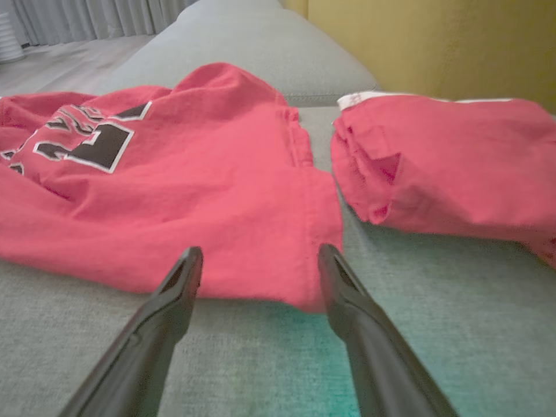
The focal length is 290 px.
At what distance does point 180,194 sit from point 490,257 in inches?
6.71

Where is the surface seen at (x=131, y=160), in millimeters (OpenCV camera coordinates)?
(-102, -33, 195)

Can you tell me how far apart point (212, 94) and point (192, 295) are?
23.3 centimetres

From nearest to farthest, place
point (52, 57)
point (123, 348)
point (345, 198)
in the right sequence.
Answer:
point (123, 348), point (345, 198), point (52, 57)

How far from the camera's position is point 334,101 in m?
0.496

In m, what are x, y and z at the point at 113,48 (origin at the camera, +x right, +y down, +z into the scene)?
(-1.483, -1.445, 2.558)

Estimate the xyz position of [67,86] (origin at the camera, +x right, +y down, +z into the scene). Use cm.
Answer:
(-130.8, -76.2, 171.7)

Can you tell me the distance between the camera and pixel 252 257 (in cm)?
13.0

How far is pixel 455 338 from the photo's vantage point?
0.382ft

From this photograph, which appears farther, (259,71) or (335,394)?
(259,71)

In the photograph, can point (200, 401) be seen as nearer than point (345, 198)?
Yes

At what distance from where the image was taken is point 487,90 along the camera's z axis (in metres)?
0.449

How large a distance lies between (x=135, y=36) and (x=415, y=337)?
3.774 metres

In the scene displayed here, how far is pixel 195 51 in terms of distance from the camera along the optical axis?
594mm

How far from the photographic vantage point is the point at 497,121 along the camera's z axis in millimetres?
192

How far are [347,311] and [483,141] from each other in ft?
0.496

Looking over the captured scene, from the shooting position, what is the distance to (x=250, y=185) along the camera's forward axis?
0.176 meters

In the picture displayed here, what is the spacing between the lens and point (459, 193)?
0.434 feet

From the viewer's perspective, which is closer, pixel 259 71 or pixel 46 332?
pixel 46 332

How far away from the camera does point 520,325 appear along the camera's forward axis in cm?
12.2

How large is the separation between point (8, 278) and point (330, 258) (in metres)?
0.158

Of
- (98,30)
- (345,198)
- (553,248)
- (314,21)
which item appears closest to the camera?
(553,248)

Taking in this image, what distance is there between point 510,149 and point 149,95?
1.054ft
